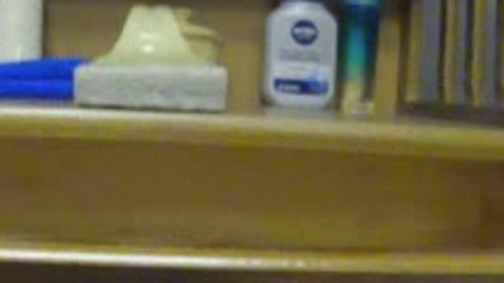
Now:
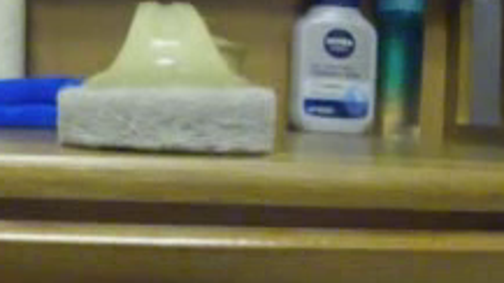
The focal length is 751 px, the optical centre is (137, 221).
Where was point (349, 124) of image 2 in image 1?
[312, 99]
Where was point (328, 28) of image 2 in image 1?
[295, 20]
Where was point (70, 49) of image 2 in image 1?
[80, 37]
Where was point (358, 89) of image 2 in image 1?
[320, 70]
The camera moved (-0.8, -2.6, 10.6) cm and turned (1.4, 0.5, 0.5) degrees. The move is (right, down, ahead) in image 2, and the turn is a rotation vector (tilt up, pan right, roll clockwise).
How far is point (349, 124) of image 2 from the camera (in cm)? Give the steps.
Match in image 1: (312, 99)
Lens distortion: too large to triangulate
Depth ≈ 50.4 cm
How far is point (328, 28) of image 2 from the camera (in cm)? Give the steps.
Match in image 1: (295, 20)
Lens distortion: too large to triangulate
Depth ≈ 49.1 cm
